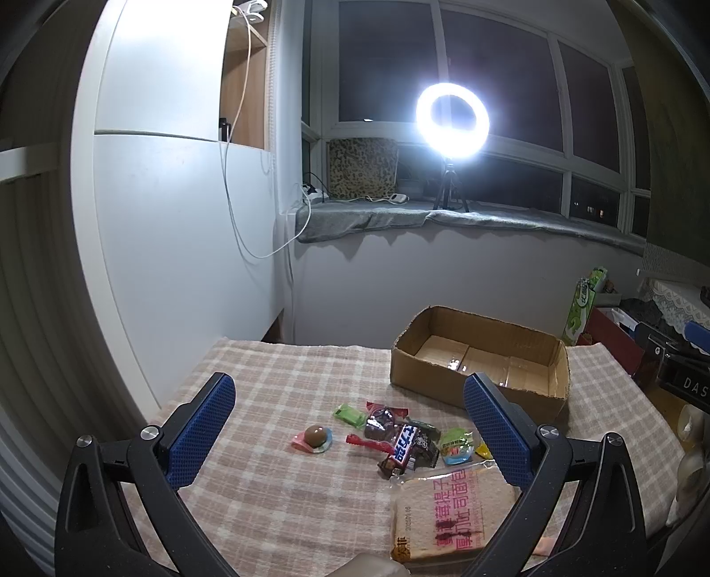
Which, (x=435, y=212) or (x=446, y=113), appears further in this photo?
(x=446, y=113)

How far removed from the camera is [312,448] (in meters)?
0.284

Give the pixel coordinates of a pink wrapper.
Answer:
[314, 437]

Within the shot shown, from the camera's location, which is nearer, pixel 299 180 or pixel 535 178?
pixel 299 180

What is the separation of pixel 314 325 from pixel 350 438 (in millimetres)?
694

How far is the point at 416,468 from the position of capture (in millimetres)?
251

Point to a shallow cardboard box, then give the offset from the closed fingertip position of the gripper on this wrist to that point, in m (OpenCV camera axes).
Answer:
(482, 351), offset (0.239, 0.066, 0.316)

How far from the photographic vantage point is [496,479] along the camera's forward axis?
169 mm

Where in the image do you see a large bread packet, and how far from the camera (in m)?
(448, 511), 0.160 m

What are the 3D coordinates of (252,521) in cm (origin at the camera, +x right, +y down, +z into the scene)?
(-9.5, 22.0, 18.6)

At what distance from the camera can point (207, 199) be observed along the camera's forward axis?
0.443 meters

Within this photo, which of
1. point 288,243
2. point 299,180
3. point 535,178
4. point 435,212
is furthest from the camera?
point 535,178

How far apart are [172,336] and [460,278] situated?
2.643ft

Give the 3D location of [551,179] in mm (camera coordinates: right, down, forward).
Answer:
(1312, -758, 1303)

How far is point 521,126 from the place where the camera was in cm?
120.6

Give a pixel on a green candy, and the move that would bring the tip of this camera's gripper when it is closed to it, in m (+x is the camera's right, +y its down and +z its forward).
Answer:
(349, 415), offset (0.000, 0.121, 0.200)

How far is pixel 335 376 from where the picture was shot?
1.349ft

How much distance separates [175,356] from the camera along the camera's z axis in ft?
1.211

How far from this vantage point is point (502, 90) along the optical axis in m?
1.127

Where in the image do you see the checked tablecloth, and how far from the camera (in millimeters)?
(275, 466), 254 millimeters

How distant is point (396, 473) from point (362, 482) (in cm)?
3.7

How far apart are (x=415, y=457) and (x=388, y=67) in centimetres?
176.6
